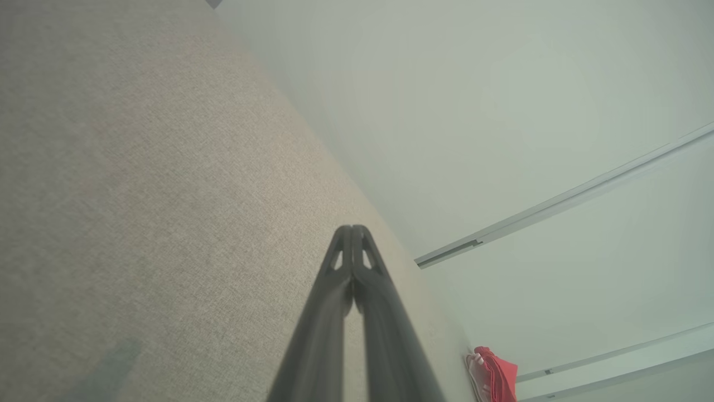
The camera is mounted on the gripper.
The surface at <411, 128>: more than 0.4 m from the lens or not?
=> yep
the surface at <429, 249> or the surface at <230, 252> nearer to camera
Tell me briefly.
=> The closer one is the surface at <230, 252>.
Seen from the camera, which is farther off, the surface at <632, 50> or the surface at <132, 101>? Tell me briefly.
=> The surface at <632, 50> is deeper.
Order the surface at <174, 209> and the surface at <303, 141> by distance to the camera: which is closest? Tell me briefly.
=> It looks like the surface at <174, 209> is nearer.
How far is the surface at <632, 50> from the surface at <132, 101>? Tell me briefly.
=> Close to 0.994 m.
